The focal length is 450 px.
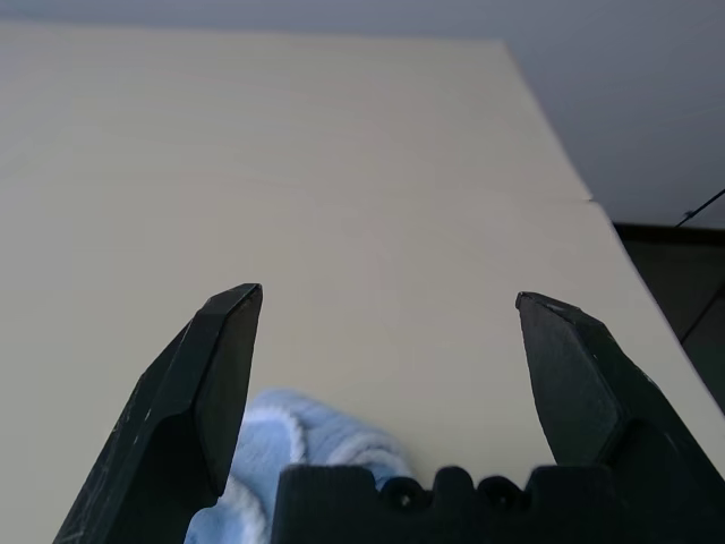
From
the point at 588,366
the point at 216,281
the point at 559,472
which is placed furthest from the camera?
the point at 216,281

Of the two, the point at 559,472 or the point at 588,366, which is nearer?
the point at 559,472

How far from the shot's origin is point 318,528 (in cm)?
5.5

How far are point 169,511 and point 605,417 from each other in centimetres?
7.8

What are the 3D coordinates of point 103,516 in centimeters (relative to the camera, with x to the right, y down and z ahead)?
(-3.4, 3.3, 6.0)

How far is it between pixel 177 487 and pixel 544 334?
0.282ft

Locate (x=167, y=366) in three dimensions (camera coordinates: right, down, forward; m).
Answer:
(-0.038, 0.019, 0.088)

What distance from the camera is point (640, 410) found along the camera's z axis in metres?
0.075

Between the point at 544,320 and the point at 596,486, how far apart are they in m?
0.052

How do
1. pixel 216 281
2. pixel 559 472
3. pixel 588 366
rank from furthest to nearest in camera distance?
pixel 216 281 > pixel 588 366 > pixel 559 472

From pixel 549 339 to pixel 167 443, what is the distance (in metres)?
0.084

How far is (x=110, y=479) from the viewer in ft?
0.214

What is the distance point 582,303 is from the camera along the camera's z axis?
1.102ft

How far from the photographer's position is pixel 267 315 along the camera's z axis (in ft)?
1.079

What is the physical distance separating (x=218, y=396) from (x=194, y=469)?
0.046 ft

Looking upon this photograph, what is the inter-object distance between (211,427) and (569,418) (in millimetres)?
73

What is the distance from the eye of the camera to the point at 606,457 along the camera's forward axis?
79 millimetres

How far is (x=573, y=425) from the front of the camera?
9.1 centimetres

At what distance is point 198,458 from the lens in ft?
0.272

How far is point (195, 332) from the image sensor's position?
0.307 feet

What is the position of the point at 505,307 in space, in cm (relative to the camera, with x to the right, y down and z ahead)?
(11.1, 2.7, 33.2)

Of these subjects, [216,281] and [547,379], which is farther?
[216,281]
